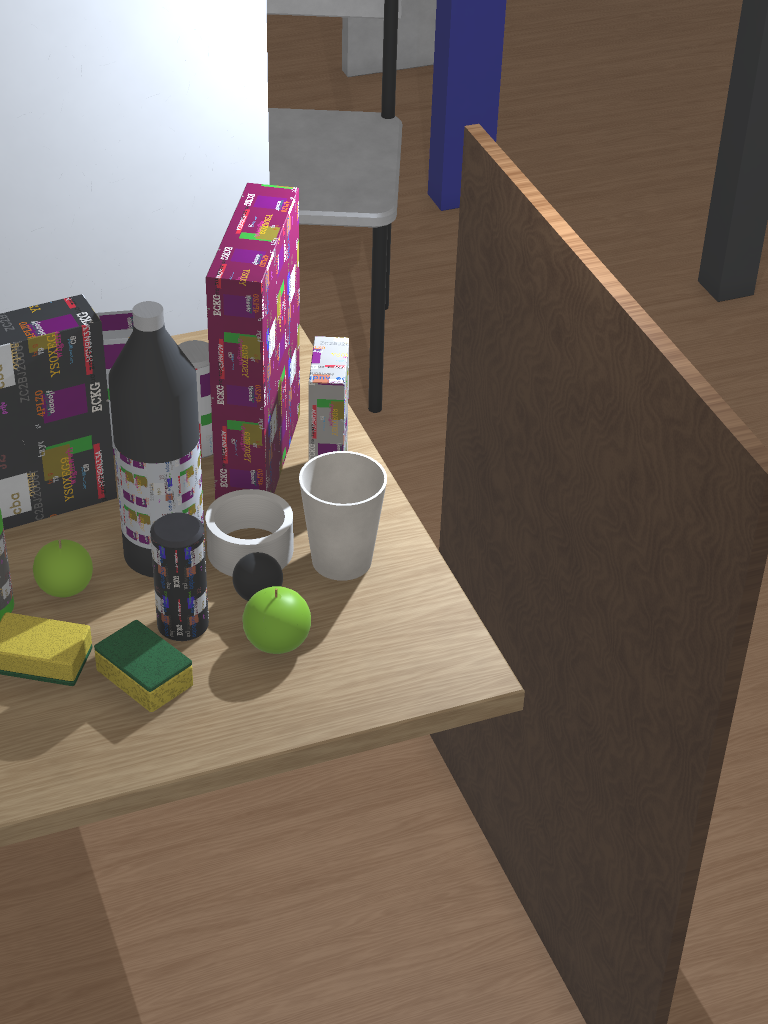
Out of the spot at pixel (320, 642) and the spot at pixel (713, 915), which one is the farther away?
The spot at pixel (713, 915).
Distance of the cup at (342, 525) from the lens? No need to be exact. Spell it out.
One hundred eighty-five centimetres.
how far between the box at (328, 396) and the sponge at (43, 648)
No need to be exact. Spell it out.
Forty centimetres.
What's the depth of the sponge at (43, 648) in this frame? No need to be exact. Spell it out.
One hundred seventy-seven centimetres.
